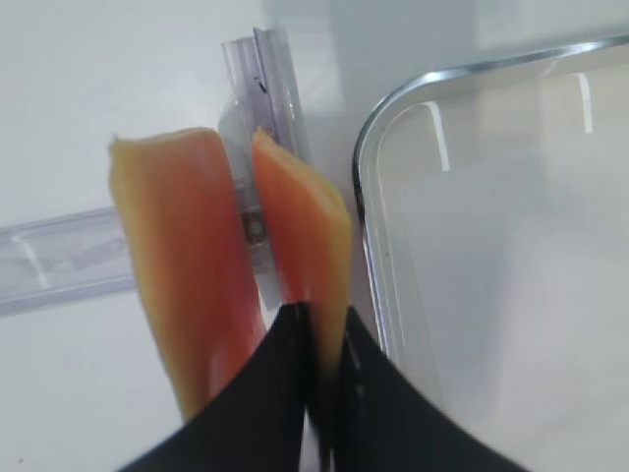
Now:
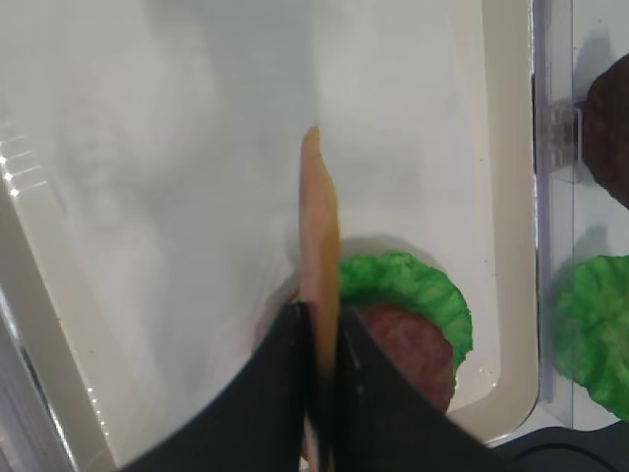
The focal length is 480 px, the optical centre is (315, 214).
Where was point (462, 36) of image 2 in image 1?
out of view
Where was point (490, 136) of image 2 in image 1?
out of view
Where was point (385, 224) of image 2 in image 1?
out of view
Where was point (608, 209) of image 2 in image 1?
out of view
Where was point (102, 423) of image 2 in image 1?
out of view
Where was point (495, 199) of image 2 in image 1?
out of view
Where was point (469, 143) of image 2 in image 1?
out of view
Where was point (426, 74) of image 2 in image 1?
out of view
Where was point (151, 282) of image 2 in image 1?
out of view
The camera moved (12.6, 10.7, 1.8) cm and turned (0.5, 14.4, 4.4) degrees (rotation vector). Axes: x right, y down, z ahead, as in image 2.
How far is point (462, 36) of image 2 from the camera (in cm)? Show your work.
Match in image 1: out of view, so can't triangulate
Depth by eye ≈ 23.8 cm
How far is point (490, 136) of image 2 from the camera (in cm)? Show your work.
Match in image 1: out of view, so can't triangulate
Depth by eye ≈ 25.6 cm
